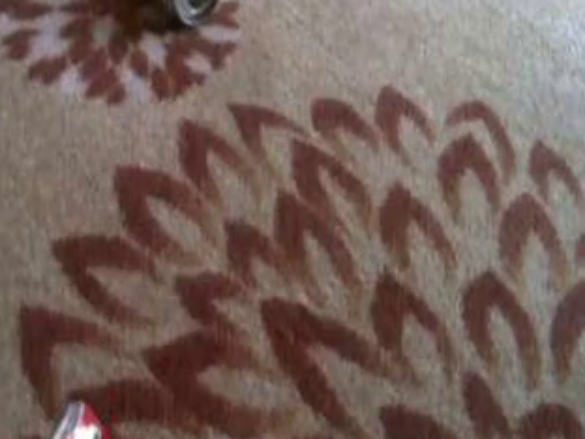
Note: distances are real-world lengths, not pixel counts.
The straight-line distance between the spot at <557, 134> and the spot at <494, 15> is 13 centimeters.
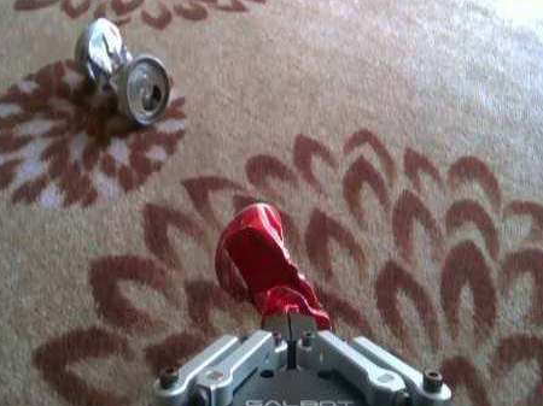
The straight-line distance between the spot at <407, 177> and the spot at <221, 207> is 20 centimeters.
